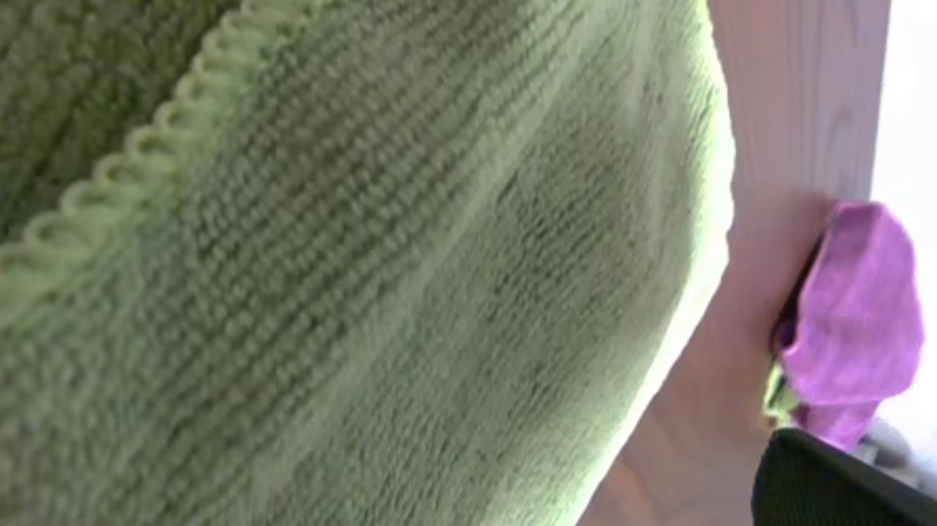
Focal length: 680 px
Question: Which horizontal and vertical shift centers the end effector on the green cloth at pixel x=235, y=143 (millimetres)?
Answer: Left by 14 mm, up by 54 mm.

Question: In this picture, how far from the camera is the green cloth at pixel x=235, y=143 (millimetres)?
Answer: Approx. 56 mm.

